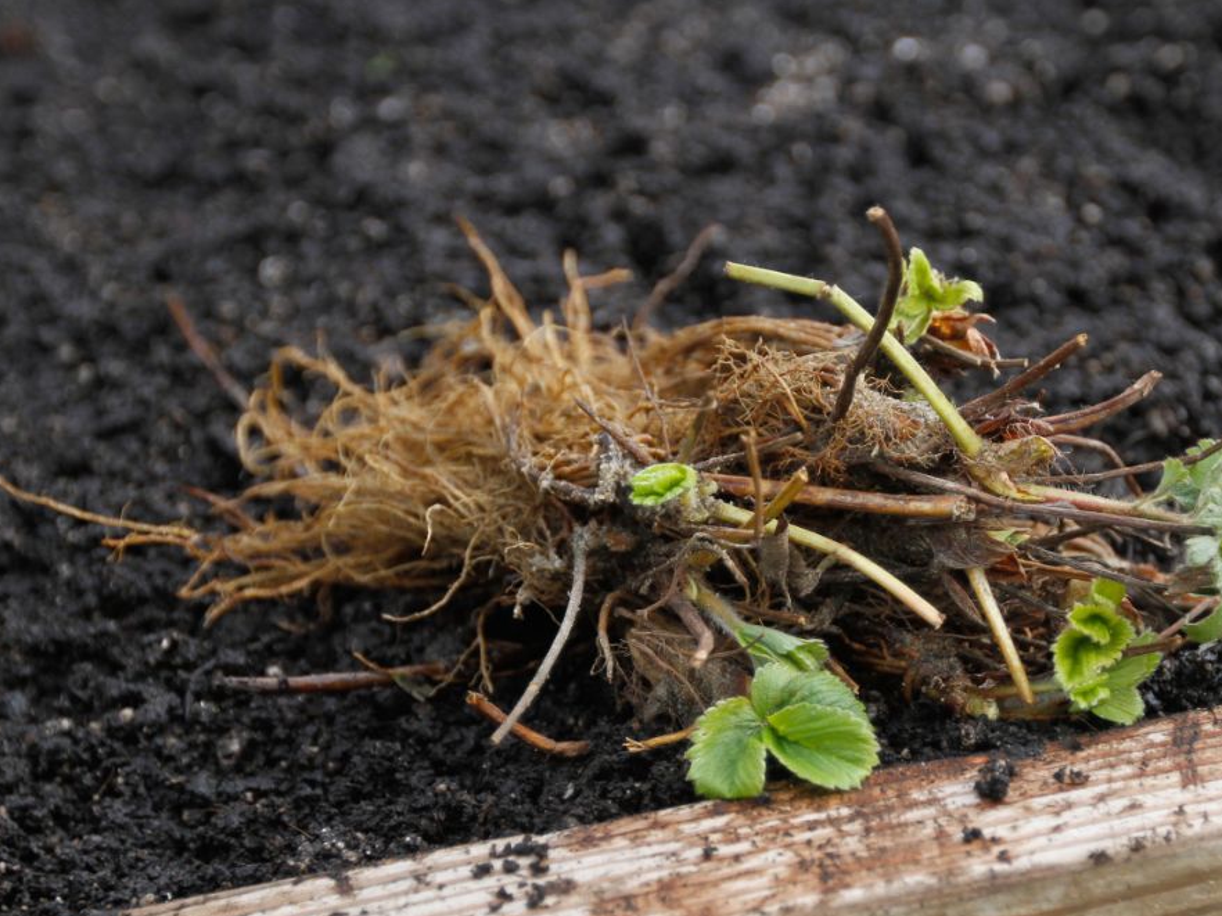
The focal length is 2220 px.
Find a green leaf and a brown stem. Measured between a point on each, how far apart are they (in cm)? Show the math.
Green leaf: pixel (1102, 656), depth ≈ 37.2 cm
Brown stem: pixel (1032, 505), depth ≈ 38.2 cm
Gap in the image plane ≈ 2.8 cm
Depth gap = 38.2 - 37.2 = 1.0 cm
Distance = sqrt(gap in the image plane^2 + depth gap^2) = sqrt(2.8^2 + 1.0^2) = 3.0 cm
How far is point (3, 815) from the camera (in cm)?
41.6
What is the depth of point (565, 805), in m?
0.392
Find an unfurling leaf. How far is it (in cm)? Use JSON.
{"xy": [1219, 548], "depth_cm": 38.0}
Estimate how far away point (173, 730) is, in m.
0.435
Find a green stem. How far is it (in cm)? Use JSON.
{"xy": [886, 344], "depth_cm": 37.8}
